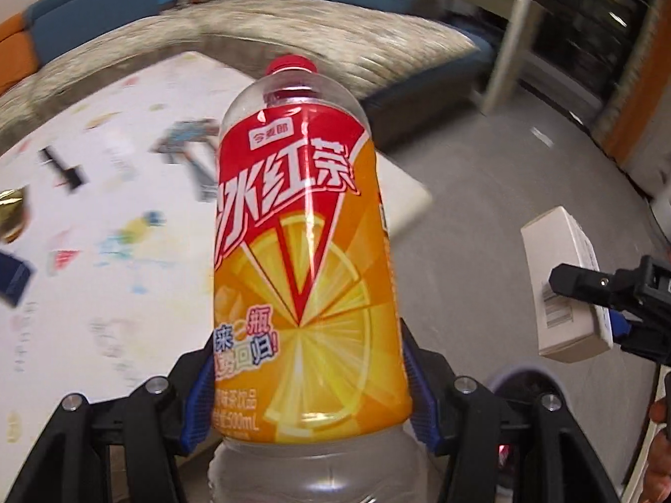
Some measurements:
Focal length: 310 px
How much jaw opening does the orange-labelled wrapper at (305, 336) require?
Looks like 5.8cm.
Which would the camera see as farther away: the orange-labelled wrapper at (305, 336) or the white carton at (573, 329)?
Looks like the white carton.
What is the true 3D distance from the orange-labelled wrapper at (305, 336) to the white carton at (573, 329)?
Around 15.0cm, point to point.
